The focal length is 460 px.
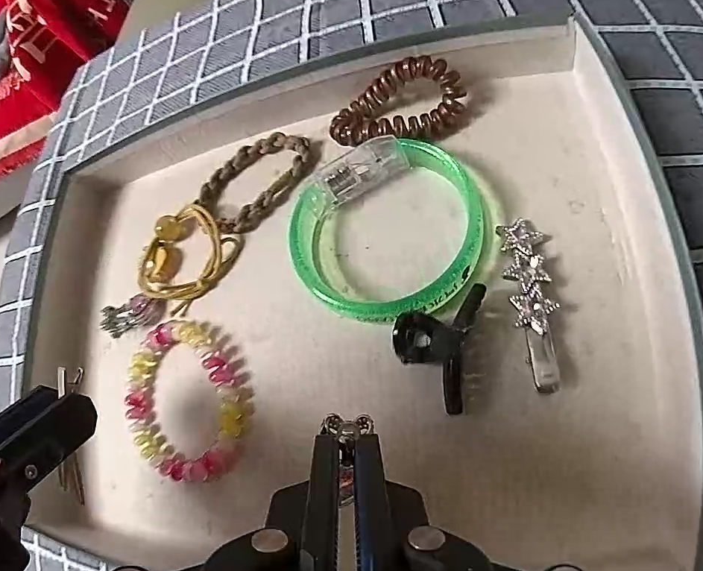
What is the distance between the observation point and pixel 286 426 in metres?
0.171

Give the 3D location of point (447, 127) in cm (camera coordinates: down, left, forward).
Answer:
(-7.0, -4.2, 19.2)

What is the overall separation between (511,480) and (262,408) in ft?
0.325

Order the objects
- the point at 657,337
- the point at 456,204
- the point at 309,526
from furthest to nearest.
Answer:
the point at 456,204, the point at 657,337, the point at 309,526

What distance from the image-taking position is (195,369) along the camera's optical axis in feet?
0.635

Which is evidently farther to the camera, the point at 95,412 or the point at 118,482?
the point at 118,482

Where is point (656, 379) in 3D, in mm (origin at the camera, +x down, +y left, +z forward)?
(30, -106, 131)

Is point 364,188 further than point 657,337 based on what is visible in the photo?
Yes

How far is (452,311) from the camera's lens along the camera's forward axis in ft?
0.514

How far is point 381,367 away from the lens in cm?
16.6

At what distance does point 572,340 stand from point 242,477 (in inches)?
5.40

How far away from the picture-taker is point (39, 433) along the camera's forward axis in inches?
4.94

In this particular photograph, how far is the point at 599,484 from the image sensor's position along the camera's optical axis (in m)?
0.127

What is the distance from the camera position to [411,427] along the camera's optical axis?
155 mm

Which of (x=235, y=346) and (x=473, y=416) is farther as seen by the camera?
(x=235, y=346)

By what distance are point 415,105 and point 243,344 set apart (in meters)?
0.132

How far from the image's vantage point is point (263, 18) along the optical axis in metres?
0.283

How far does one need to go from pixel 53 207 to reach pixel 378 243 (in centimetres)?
20.0

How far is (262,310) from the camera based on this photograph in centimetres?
19.1

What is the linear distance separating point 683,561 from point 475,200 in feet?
0.466

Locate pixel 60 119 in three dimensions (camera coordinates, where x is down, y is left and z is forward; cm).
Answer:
(-16.2, 26.6, 34.4)

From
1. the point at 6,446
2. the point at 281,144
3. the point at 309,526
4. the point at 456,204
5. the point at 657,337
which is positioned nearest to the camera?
the point at 309,526

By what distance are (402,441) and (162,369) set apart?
118 mm
